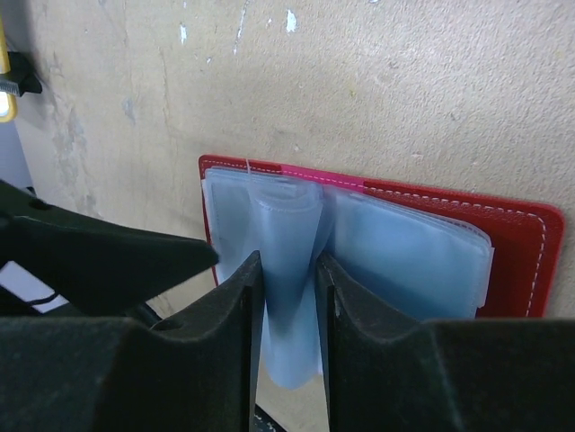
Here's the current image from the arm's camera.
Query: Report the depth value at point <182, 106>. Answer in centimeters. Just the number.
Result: 19.1
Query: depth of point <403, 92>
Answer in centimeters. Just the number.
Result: 10.9
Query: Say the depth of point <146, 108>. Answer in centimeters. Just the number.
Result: 21.7
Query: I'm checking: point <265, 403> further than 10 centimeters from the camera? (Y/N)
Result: Y.
